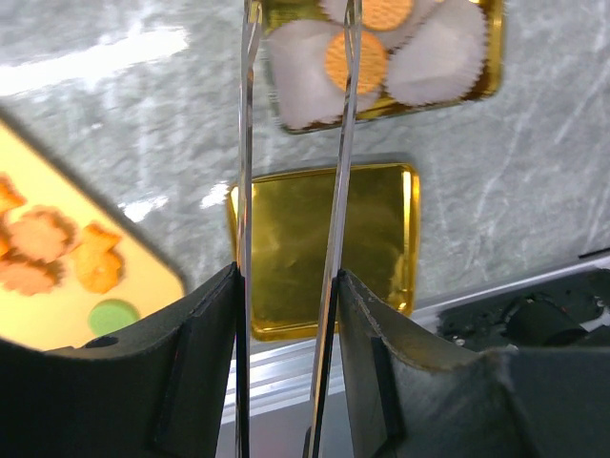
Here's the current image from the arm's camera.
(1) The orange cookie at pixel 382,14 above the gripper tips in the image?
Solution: Yes.
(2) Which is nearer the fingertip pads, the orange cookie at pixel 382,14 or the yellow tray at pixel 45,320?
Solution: The orange cookie.
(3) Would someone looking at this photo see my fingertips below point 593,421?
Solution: No.
